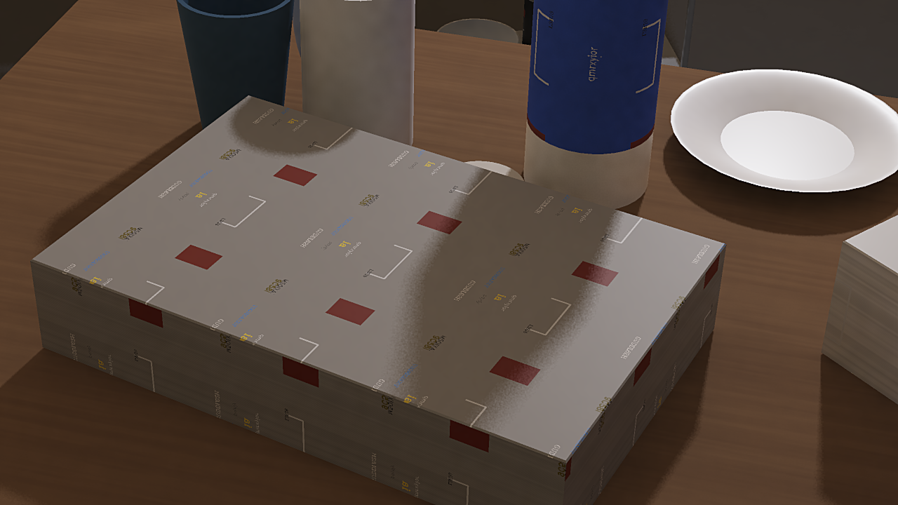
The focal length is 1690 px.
What distance separates the plate @ (788, 130) from the camera?
approx. 1075 millimeters
What distance separates the spot at (613, 335) from the camera?
approx. 810 millimeters
What distance separates the box @ (385, 307) from the camera?
approx. 824 millimeters
What distance separates the spot at (325, 116) from the camera?
approx. 1018 millimeters
